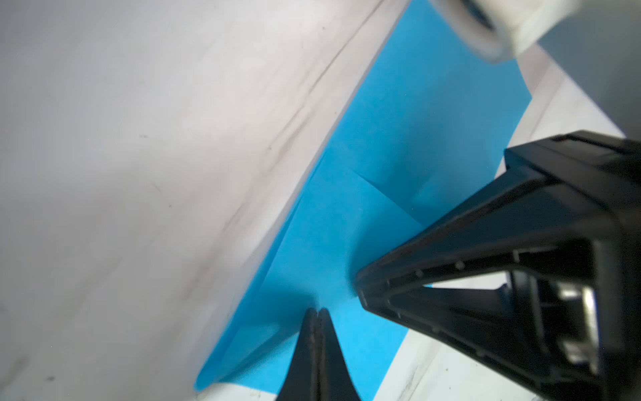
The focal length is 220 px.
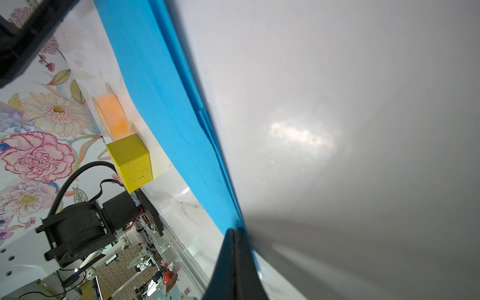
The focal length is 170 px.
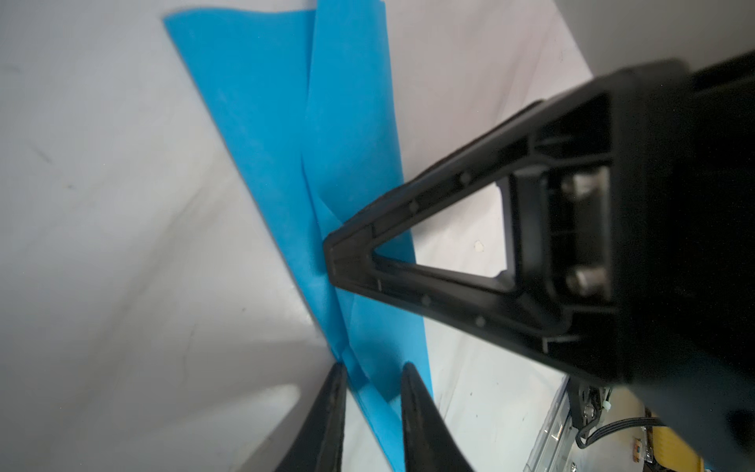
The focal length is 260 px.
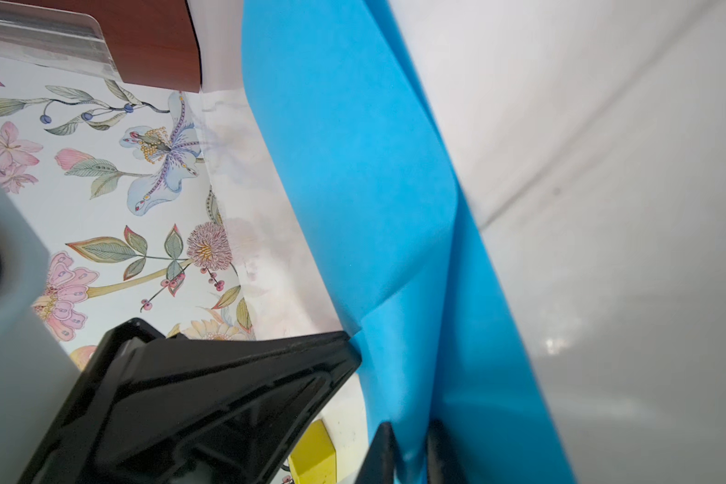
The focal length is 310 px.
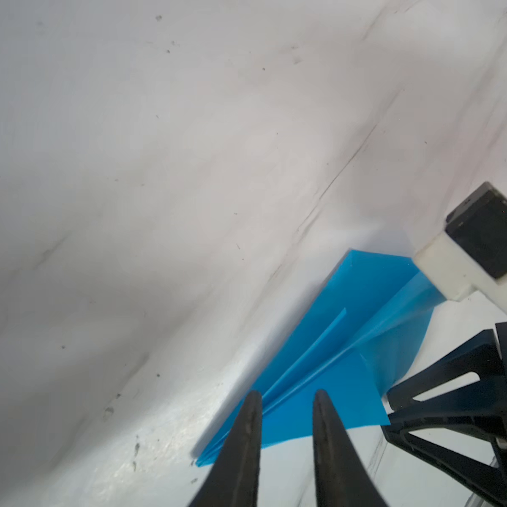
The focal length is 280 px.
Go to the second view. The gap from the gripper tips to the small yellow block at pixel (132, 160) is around 12.7 cm.
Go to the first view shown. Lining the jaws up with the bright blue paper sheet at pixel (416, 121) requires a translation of 5.0 cm right and 6.8 cm up.
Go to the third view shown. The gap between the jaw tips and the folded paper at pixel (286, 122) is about 8.8 cm.
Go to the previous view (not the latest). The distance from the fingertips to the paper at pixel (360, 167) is 7.5 cm.
